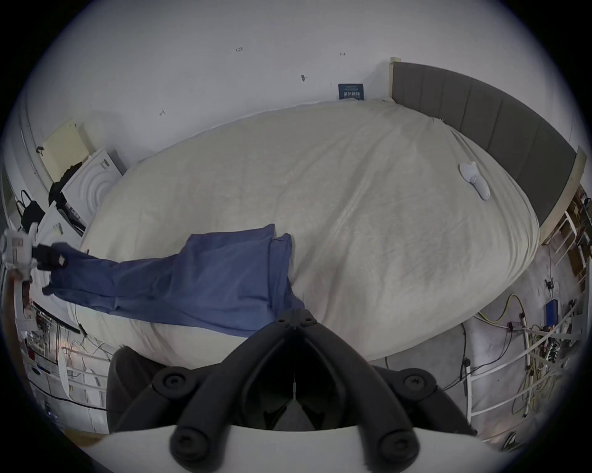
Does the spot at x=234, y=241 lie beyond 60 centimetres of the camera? No.
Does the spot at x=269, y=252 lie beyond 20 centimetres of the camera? Yes.
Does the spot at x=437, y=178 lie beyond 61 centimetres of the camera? No.
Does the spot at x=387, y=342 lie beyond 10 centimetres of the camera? Yes.
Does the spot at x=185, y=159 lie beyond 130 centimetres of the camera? No.
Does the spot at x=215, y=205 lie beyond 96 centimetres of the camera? No.
